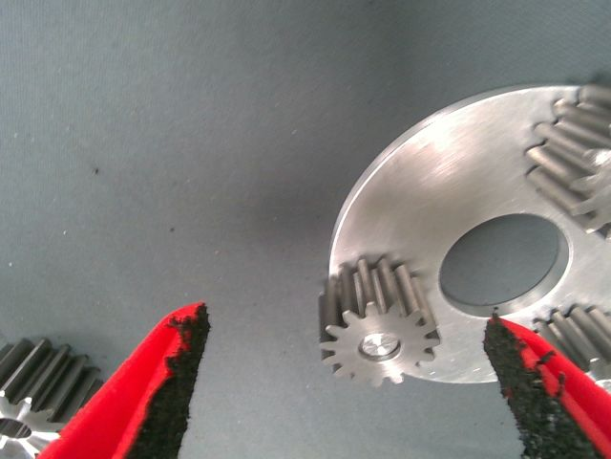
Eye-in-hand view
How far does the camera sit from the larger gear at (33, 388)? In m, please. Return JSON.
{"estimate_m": 0.162}

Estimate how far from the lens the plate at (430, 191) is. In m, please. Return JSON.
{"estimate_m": 0.132}

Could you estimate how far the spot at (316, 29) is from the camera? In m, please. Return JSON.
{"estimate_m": 0.112}

